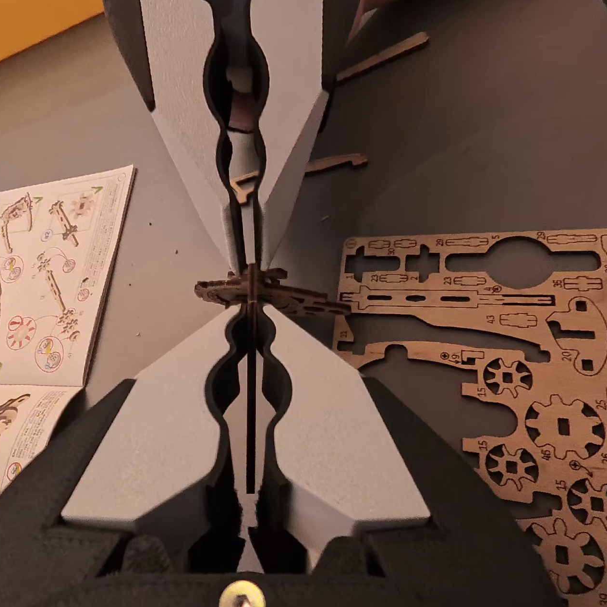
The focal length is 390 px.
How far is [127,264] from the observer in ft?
0.748

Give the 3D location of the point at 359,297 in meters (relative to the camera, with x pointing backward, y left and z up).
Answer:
(-0.186, -0.024, 0.001)

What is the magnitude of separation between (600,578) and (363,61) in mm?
264

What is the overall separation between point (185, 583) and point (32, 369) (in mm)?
215

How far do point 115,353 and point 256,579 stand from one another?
184mm

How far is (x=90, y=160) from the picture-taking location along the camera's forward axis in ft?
0.903

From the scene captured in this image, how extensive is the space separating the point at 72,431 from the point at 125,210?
0.205m

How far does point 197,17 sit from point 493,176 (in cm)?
14.5

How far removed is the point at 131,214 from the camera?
244mm

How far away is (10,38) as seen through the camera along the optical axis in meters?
0.350

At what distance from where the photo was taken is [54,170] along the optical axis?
0.920ft

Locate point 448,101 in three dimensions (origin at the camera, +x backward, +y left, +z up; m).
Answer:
(-0.227, -0.073, 0.105)

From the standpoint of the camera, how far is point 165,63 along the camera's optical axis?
137 millimetres

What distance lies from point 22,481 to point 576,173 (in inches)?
9.12

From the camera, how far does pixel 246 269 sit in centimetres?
14.4

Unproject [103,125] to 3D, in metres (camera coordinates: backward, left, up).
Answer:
(-0.288, 0.154, 0.133)

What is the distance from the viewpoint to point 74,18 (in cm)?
35.1

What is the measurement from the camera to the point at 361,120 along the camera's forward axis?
23.4 centimetres
